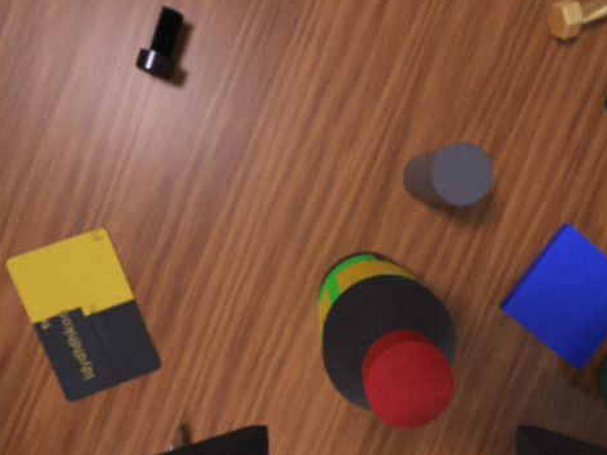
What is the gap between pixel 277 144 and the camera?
0.882ft

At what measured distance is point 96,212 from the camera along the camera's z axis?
274 millimetres

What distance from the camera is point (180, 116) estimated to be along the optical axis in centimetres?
26.8

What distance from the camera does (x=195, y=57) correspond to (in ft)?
0.871

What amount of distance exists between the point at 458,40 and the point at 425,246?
0.123 m

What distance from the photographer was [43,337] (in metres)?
0.279

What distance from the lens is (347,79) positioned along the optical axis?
265 millimetres

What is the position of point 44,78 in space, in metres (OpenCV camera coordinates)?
(-0.134, -0.079, 0.268)

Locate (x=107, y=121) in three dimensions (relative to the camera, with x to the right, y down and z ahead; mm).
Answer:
(-104, -58, 269)

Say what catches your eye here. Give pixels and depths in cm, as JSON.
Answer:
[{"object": "bolt", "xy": [161, 46], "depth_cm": 25.2}, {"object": "tile", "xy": [571, 297], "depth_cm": 26.6}, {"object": "bottle", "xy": [386, 339], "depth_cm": 15.8}, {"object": "card", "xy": [85, 313], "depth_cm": 27.8}, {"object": "cylinder", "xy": [449, 174], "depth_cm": 20.2}]

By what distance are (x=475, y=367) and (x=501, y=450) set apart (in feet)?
0.192

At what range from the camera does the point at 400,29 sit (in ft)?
0.859

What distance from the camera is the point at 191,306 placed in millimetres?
277
